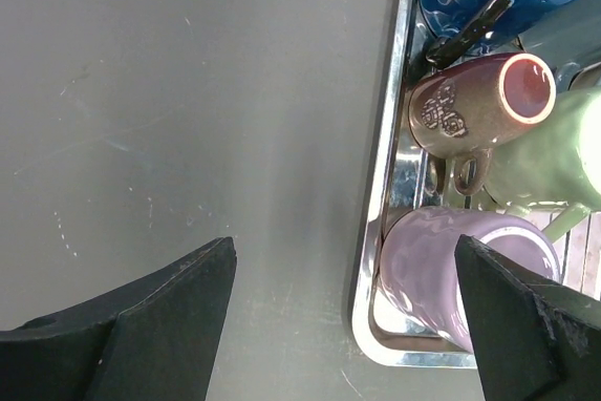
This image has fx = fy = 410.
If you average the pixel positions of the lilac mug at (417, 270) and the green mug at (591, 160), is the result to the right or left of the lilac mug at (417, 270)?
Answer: right
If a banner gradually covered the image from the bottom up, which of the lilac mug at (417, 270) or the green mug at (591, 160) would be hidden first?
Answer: the lilac mug
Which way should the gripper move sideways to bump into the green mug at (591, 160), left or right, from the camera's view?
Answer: right
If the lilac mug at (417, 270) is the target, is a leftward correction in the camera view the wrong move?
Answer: yes
